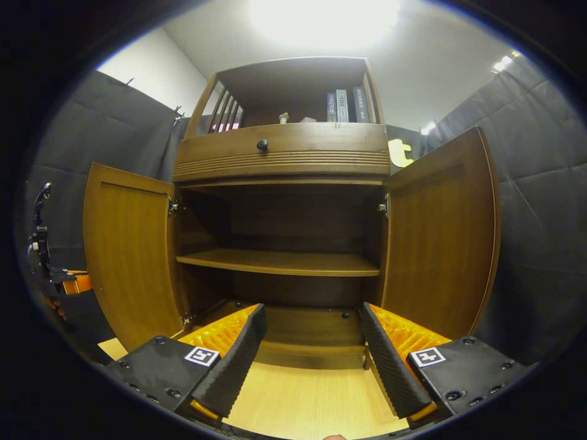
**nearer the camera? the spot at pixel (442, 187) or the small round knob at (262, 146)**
the spot at pixel (442, 187)

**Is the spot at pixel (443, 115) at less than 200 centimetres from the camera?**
yes

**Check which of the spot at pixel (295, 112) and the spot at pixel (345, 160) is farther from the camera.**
the spot at pixel (295, 112)

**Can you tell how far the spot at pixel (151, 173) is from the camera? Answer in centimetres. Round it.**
90 centimetres

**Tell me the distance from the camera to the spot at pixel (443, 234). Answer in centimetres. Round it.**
18 centimetres

